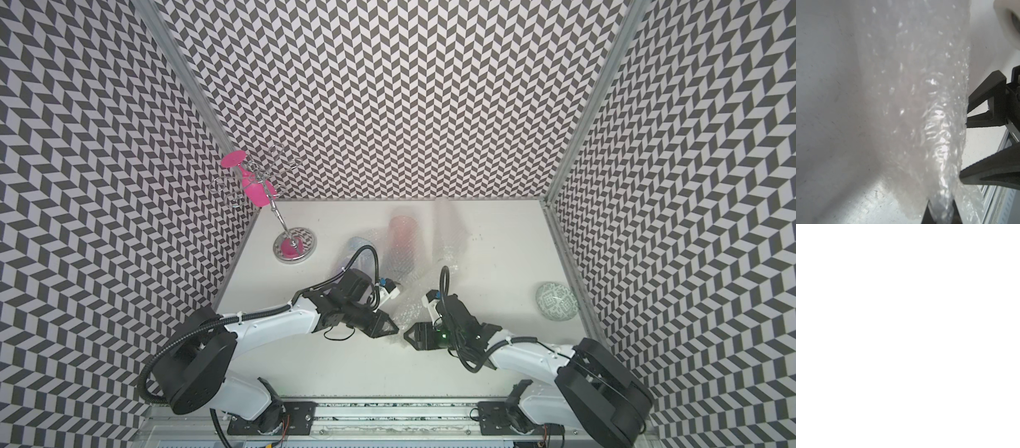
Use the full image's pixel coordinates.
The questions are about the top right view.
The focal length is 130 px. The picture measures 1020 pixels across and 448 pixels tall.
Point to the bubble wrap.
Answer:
(920, 97)

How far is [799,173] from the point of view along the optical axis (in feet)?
0.344

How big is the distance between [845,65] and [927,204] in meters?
0.118

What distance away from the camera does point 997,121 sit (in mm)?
138

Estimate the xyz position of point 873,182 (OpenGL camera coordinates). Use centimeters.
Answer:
(-3.3, -6.4, -12.8)

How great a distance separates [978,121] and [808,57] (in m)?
0.169

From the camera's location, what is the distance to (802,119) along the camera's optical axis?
10.6 centimetres

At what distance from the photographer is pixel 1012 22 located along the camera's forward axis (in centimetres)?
6.3

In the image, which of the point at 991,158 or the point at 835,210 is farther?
the point at 835,210

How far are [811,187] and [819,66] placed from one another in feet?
0.285

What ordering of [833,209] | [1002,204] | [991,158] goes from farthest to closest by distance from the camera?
[1002,204], [833,209], [991,158]

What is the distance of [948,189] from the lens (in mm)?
69

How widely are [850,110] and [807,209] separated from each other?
7.4 cm

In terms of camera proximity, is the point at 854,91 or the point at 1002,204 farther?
the point at 1002,204

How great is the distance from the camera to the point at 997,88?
0.396 ft

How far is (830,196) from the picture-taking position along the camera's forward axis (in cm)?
11.3

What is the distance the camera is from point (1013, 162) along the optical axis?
7.6 centimetres

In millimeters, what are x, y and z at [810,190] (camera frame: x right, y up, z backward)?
(-72, -55, -107)
